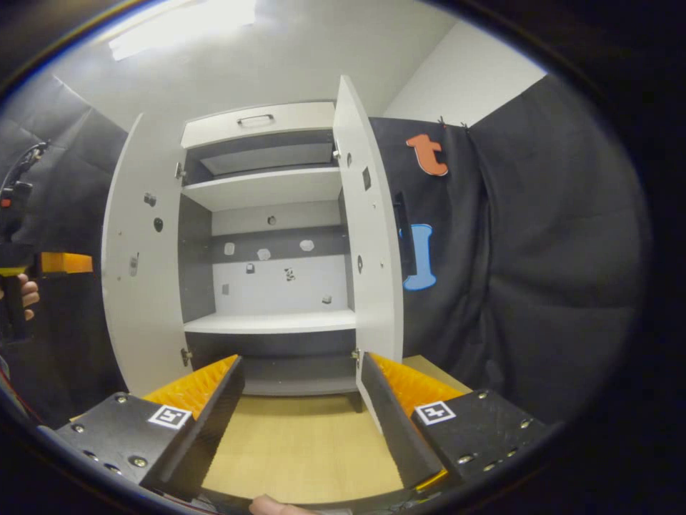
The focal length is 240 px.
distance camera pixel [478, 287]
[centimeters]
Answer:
101 cm
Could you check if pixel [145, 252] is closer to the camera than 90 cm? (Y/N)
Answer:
Y
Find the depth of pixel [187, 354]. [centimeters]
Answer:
48 cm
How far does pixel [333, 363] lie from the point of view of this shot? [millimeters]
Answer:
820 mm
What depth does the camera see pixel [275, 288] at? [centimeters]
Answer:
81 cm
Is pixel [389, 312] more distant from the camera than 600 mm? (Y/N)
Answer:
N
